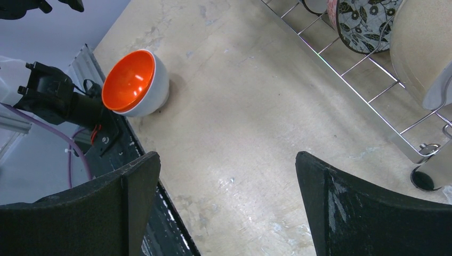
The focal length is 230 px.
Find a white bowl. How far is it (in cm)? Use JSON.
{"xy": [153, 101], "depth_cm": 36.7}
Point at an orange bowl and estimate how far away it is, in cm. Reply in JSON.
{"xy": [130, 76], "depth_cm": 41.7}
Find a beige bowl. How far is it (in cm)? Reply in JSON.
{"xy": [421, 39], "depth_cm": 14.0}
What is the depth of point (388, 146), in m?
0.231
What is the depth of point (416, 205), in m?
0.063
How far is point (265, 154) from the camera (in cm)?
29.6
